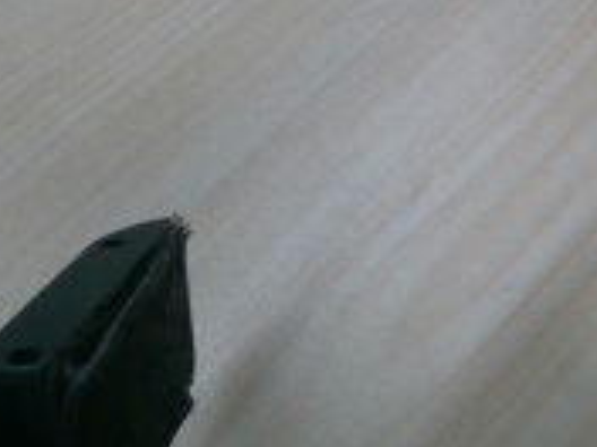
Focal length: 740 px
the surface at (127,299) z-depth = 8 cm
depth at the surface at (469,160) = 13 cm
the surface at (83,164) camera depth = 14 cm
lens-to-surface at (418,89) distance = 14 cm
